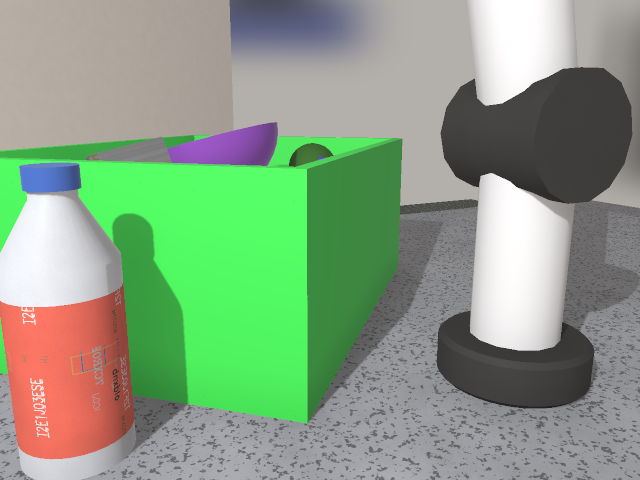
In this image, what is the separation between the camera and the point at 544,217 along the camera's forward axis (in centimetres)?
38.3

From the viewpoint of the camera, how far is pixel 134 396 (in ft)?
1.341

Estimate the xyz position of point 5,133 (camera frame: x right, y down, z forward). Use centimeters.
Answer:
(-188.8, -63.9, 335.0)

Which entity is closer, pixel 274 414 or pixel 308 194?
pixel 308 194

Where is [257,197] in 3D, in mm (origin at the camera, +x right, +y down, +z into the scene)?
(-39, -27, 349)

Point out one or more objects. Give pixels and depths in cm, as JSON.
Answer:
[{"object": "bottle", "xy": [65, 332], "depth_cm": 29.7}]

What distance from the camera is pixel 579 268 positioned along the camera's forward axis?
743 mm

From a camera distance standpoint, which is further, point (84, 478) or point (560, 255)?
point (560, 255)

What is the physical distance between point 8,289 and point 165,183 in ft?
0.376

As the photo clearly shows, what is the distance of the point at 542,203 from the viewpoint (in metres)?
0.381

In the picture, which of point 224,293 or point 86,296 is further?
point 224,293

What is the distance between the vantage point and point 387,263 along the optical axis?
0.659 meters

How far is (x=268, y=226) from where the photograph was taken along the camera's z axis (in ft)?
1.151

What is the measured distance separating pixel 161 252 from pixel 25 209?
9.6 cm

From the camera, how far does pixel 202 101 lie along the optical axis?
5.058m

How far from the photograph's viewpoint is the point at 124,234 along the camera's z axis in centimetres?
38.3

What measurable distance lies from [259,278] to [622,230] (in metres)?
0.843

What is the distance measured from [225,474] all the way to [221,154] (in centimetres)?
30.7
